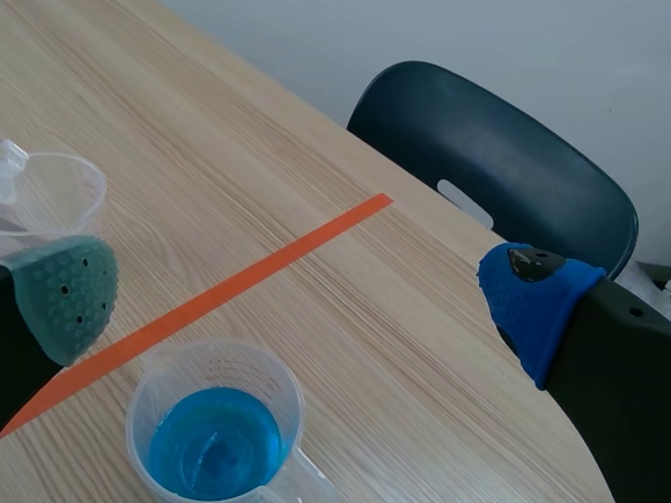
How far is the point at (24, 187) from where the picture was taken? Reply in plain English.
The distance from the camera to the point at (24, 187) is 36.1 cm.
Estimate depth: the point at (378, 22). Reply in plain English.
The camera sees the point at (378, 22) at a depth of 106.5 cm.
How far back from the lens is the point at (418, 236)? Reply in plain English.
The camera is separated from the point at (418, 236) by 50.5 cm.
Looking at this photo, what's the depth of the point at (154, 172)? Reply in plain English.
By my estimate, the point at (154, 172) is 49.2 cm from the camera.
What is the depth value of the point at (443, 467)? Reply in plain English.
The z-distance from the camera to the point at (443, 467) is 33.5 cm.
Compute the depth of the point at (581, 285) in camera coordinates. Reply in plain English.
In this image, the depth of the point at (581, 285) is roughly 8.6 cm.
